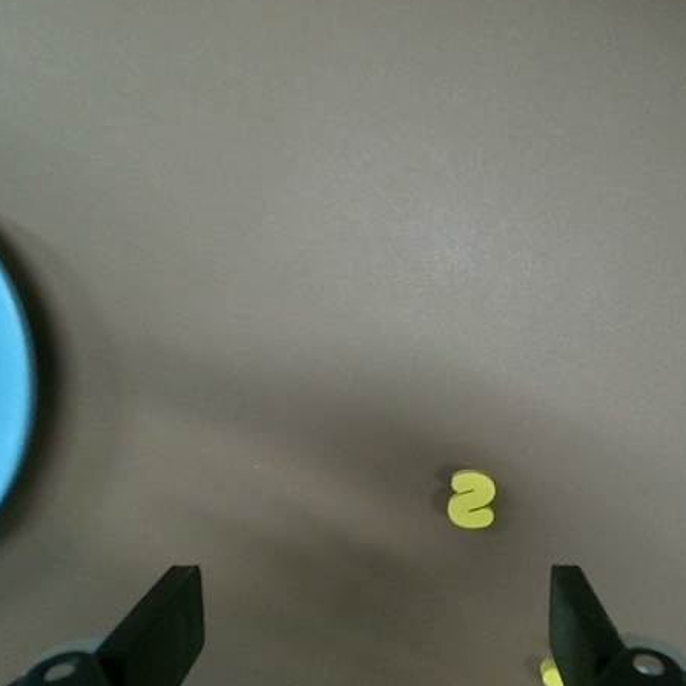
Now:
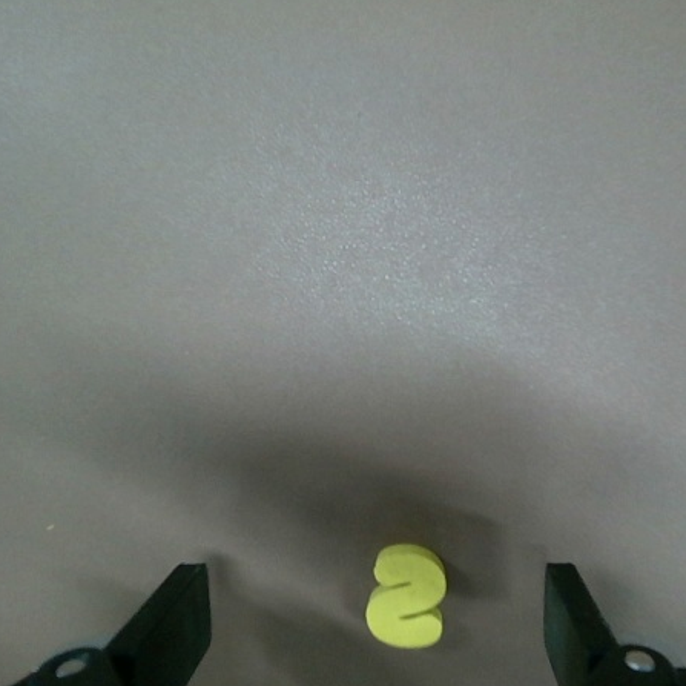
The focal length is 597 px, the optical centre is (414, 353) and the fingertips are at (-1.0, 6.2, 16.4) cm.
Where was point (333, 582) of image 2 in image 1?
[425, 493]
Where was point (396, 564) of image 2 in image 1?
[464, 479]
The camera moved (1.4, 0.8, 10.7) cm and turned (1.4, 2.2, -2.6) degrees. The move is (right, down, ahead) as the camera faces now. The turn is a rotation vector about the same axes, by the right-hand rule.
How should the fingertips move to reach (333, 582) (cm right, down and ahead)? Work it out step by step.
Same point in image 1: (425, 493)
Lens distortion: small
Without the rotation = (425, 493) rotated by (-1.4, -2.2, 2.6) degrees = (395, 508)
Shift in y = 508 - 582 = -74 px
Pixels from centre = 508 - 353 = 155 px
Depth = (focal length * move down - pixels from centre * move ahead) / shift = (597 * 0.8 - 155 * 10.7) / (-74) = (477.6 - 1658.5) / (-74) = -1180.9 / (-74) = 16.0 cm
Right of the camera = (x - centre x) * depth / focal length = (333 - 414) * 16.0 / 597 = -2.2 cm
Down from the camera = (y - centre y) * depth / focal length = (582 - 353) * 16.0 / 597 = 6.1 cm
From the fingertips = (right, down, depth) - fingertips = (-2.2, 6.1, 16.0) - (-1.0, 6.2, 16.4) = (-1.2, -0.1, -0.4) cm
Would closing now pinch that exact spot? yes
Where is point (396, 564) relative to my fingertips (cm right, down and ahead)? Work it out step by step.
Same point in image 1: (464, 479)
Lens distortion: small
Without the rotation = (464, 479) rotated by (-1.4, -2.2, 2.6) degrees = (435, 496)
Shift in y = 496 - 564 = -68 px
Pixels from centre = 496 - 353 = 143 px
Depth = (focal length * move down - pixels from centre * move ahead) / shift = (597 * 0.8 - 143 * 10.7) / (-68) = (477.6 - 1530.1) / (-68) = -1052.5 / (-68) = 15.5 cm
Right of the camera = (x - centre x) * depth / focal length = (396 - 414) * 15.5 / 597 = -0.5 cm
Down from the camera = (y - centre y) * depth / focal length = (564 - 353) * 15.5 / 597 = 5.5 cm
From the fingertips = (right, down, depth) - fingertips = (-0.5, 5.5, 15.5) - (-1.0, 6.2, 16.4) = (0.5, -0.7, -0.9) cm
Would closing now pinch that exact spot? yes
